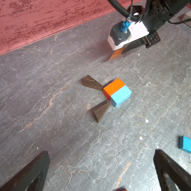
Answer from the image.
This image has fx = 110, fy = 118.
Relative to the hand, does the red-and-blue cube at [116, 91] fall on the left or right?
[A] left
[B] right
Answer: [B] right
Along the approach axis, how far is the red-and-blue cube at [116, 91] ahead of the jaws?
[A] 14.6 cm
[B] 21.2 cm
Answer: [B] 21.2 cm
